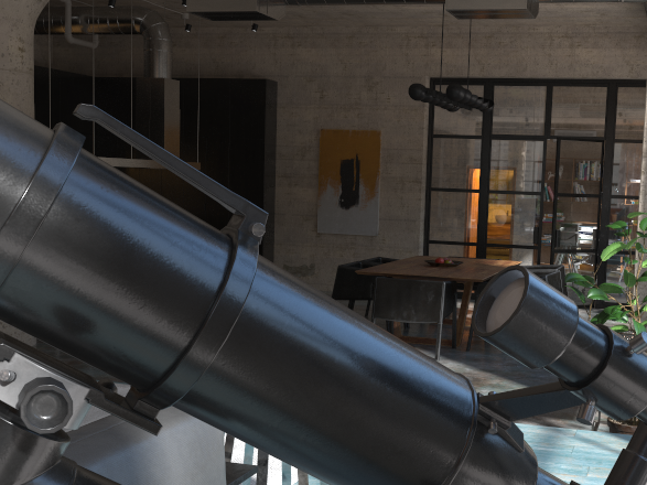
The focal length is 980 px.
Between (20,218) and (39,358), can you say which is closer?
(20,218)

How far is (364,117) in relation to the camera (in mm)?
14095

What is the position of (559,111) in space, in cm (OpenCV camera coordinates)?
(324, -180, 1335)

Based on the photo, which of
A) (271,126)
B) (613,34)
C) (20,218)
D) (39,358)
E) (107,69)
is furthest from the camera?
(107,69)

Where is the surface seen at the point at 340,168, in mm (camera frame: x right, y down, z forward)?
(247, -1068, 14224)

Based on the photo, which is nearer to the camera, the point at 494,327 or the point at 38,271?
the point at 38,271

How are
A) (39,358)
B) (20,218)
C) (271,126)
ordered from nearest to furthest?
(20,218) < (39,358) < (271,126)

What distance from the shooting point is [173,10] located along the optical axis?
13.3 meters

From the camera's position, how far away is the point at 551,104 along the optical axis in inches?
526

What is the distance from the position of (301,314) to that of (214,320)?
0.18 ft

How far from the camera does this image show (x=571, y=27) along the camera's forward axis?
42.7ft

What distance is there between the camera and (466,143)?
1383cm

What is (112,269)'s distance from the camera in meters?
0.49

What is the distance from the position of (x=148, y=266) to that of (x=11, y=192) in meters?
0.07

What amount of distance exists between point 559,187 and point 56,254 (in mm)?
12867

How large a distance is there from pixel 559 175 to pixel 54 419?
12.9 metres

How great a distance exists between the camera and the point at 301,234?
572 inches

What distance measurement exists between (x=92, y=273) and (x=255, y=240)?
10 centimetres

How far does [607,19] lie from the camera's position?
12.4m

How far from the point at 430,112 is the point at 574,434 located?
31.7 ft

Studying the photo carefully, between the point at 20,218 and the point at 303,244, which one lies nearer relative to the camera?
the point at 20,218

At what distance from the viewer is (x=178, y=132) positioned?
40.8 ft

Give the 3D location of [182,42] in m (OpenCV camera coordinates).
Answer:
(-2.08, -2.97, 15.03)
